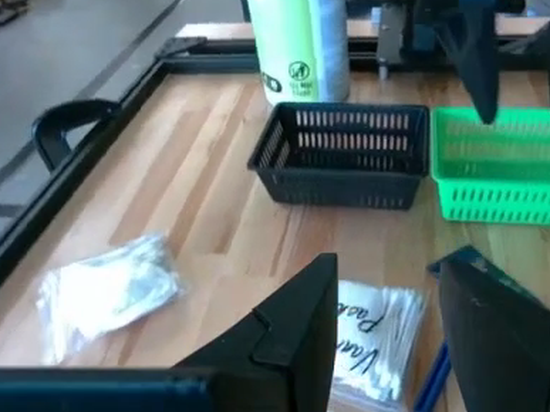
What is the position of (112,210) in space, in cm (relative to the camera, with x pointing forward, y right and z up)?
(48.6, -15.8, -0.5)

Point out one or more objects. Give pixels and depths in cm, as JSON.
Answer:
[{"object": "packet", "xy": [367, 335], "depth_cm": 30.4}, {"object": "green basket", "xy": [525, 165], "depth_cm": 43.0}]

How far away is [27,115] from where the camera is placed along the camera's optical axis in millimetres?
2697

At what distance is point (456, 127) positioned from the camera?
434mm

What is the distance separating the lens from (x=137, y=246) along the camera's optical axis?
41.4 cm

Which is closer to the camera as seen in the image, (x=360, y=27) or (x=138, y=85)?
(x=138, y=85)

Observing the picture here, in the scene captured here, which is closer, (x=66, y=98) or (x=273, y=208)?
(x=273, y=208)

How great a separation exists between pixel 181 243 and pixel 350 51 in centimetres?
40.1

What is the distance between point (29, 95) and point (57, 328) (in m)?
2.894

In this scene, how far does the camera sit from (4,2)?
4.110 metres

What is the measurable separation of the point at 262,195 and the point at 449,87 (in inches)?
11.69

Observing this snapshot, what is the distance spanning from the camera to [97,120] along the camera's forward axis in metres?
0.587

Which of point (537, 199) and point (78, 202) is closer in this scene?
point (537, 199)

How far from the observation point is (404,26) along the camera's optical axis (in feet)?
2.034

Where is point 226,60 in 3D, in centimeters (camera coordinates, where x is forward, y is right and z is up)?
(68.2, -6.7, 21.1)

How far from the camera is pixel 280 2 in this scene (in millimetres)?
489

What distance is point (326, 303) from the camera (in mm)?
83

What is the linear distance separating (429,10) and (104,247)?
34.9 cm
